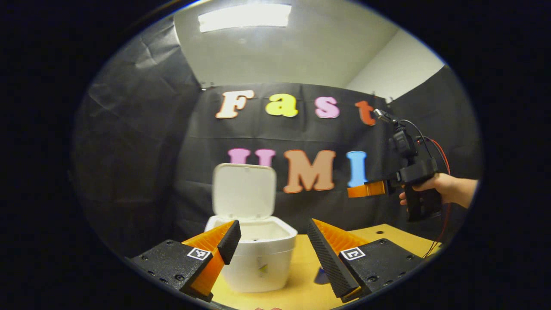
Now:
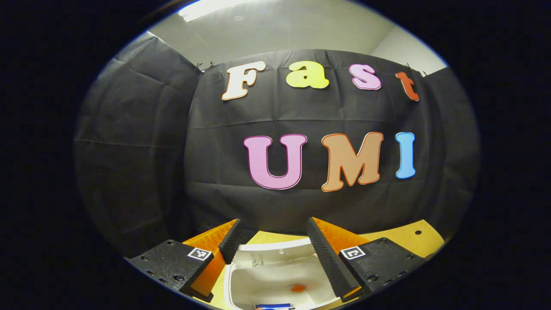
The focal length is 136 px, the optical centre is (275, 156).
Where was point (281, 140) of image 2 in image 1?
[256, 152]
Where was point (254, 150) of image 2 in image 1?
[235, 158]
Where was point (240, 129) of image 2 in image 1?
[227, 142]
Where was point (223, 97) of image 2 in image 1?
[217, 115]
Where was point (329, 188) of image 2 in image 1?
[290, 190]
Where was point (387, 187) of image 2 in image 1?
[341, 194]
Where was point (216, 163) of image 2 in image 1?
[204, 166]
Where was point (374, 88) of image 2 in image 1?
[332, 116]
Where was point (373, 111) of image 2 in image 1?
[328, 135]
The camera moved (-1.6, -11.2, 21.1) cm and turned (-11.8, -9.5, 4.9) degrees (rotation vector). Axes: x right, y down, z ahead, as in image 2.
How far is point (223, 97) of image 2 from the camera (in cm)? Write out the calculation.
In image 1: (217, 115)
Lens distortion: too large to triangulate
Depth by eye ≈ 69.5 cm
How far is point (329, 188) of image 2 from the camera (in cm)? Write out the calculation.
In image 1: (290, 190)
Lens distortion: too large to triangulate
Depth by eye ≈ 57.4 cm
